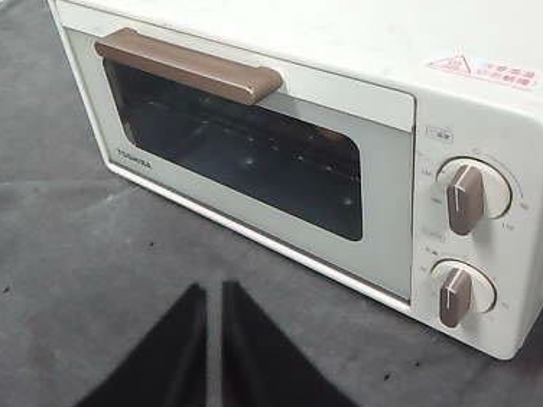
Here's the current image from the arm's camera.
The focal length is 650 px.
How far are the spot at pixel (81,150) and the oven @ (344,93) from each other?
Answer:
14.6 in
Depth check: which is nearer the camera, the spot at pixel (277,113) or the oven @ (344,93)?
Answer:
The oven @ (344,93)
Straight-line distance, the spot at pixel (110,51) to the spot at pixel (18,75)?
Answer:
15.4 in
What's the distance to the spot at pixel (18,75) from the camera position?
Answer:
30.1 in
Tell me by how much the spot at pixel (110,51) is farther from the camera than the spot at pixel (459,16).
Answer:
2.8 in
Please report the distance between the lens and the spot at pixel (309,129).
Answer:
16.1 in
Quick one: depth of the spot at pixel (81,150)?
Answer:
25.3 in
